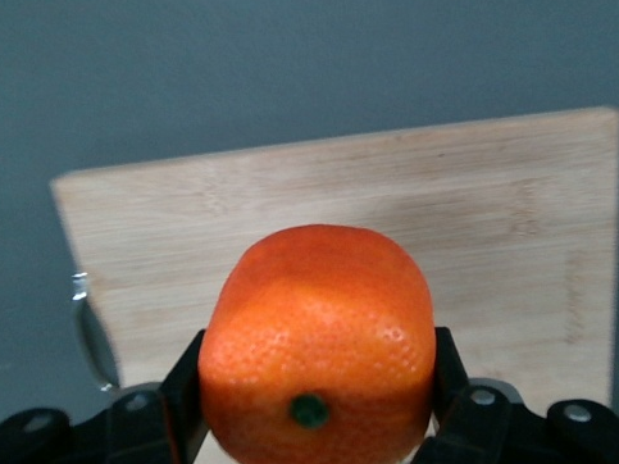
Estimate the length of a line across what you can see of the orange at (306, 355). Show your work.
Physical size ~ 6.1 cm
Edge pixels: (199, 355), (435, 355)
Size in pixels = 435 - 199 = 236 px
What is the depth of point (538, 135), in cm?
28.4
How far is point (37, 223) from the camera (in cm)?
30.7
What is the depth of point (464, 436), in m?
0.095
